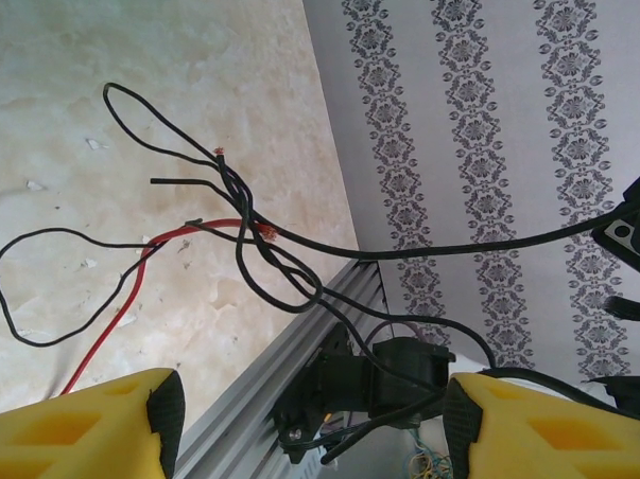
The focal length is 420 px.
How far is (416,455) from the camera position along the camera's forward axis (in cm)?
75.1

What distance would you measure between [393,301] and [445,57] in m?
0.424

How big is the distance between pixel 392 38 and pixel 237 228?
0.448 metres

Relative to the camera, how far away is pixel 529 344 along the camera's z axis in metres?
0.718

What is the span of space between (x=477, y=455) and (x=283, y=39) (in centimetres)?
56.0

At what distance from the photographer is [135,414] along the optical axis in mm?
71

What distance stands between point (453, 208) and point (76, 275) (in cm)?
58.8

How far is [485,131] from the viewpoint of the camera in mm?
648

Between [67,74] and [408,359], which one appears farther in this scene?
[408,359]

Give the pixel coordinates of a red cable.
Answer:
(137,283)

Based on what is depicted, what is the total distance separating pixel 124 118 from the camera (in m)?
0.292

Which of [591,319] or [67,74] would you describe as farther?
[591,319]

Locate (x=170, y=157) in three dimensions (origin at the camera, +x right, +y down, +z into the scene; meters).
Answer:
(-0.119, -0.065, 0.329)

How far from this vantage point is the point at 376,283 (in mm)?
754

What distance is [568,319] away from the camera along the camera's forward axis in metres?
0.683

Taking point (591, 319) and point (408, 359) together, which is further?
point (591, 319)

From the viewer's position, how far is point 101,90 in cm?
27.7

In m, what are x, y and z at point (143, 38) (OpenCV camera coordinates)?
(-0.137, -0.156, 0.318)
